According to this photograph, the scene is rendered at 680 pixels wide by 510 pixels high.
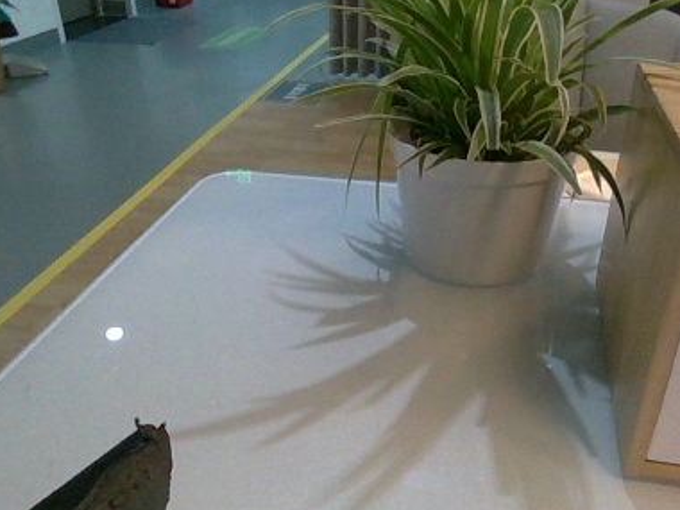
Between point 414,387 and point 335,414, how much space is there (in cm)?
6.8

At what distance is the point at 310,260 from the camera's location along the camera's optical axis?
74.4 cm

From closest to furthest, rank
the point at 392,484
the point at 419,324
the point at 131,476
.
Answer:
the point at 131,476 → the point at 392,484 → the point at 419,324

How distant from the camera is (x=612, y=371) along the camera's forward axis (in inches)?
21.03

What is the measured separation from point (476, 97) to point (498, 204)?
0.096 m

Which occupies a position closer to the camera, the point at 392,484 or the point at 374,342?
the point at 392,484

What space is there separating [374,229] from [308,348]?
0.236 m

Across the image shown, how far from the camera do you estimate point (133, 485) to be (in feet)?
0.285

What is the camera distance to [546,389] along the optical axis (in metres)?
0.543

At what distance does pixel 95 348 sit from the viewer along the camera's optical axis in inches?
24.28

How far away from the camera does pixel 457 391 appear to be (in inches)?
21.48

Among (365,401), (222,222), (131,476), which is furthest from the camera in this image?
(222,222)

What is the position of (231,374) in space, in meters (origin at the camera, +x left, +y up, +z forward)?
(0.086, -0.097, 0.576)

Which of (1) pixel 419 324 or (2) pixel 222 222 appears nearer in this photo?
(1) pixel 419 324

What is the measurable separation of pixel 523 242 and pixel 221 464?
0.344 metres

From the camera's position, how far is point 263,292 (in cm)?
69.1

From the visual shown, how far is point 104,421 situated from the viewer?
1.738 ft

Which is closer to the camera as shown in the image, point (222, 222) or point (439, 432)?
point (439, 432)

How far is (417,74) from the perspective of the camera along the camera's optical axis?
57.4 cm

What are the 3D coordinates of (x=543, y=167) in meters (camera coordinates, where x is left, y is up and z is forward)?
(-0.175, 0.075, 0.610)

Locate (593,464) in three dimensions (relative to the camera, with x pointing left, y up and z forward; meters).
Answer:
(-0.173, -0.142, 0.466)

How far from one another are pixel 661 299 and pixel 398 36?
13.23 inches

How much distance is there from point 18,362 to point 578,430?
17.70 inches
